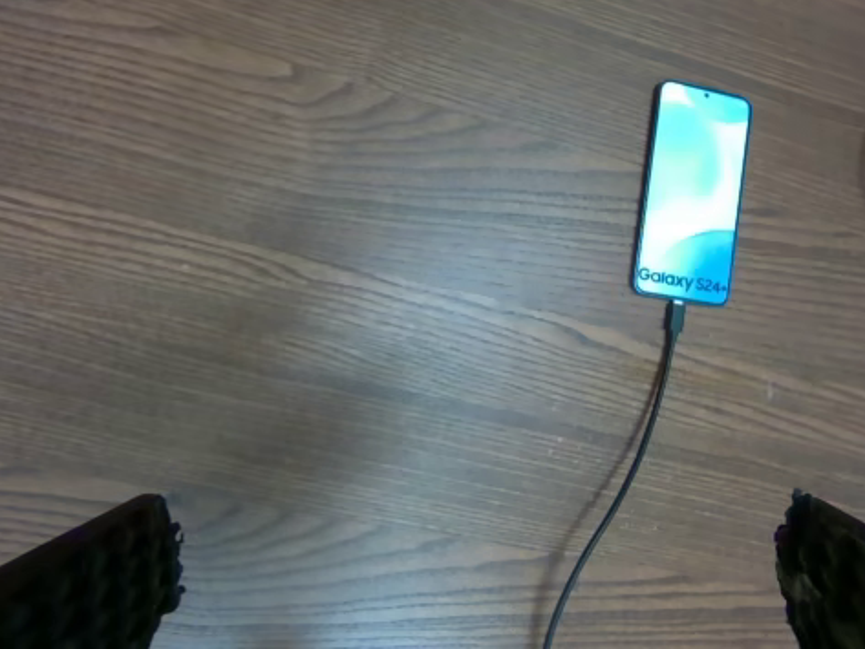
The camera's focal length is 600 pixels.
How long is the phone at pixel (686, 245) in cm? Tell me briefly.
Looks like 15.6 cm.
